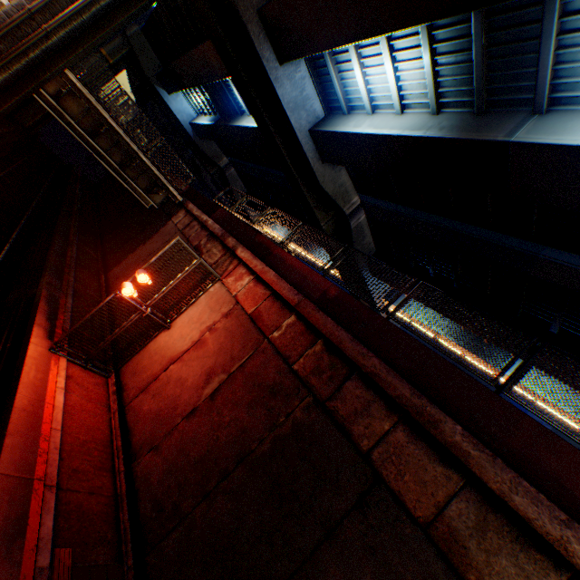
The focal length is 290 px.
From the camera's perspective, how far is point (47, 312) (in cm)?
962

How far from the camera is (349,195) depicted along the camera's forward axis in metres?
19.8

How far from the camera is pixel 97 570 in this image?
203 inches

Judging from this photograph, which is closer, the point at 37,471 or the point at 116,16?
the point at 37,471

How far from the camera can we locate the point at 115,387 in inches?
365

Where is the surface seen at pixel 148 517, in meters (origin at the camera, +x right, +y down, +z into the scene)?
(-3.03, 4.87, 6.19)

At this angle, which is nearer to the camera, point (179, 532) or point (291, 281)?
point (179, 532)

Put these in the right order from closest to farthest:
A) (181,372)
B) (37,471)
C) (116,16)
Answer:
(37,471) → (181,372) → (116,16)

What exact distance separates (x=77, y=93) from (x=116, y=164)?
3.82m

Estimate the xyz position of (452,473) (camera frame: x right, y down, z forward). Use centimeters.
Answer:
(241, 272, 429)

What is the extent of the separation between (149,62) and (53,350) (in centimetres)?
3571

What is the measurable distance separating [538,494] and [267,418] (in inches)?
177

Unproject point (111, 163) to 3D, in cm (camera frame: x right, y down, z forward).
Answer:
(-1070, -756, 1734)

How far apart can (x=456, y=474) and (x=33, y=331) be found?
35.8 ft

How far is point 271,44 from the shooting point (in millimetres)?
13562

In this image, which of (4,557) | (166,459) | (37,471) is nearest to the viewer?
(4,557)

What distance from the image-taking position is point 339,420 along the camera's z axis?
5512mm

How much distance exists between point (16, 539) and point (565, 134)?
573 inches

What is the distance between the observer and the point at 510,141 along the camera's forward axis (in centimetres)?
852

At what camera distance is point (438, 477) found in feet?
14.3

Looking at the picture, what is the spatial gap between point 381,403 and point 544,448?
7.50 ft

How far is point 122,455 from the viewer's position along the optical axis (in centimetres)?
740
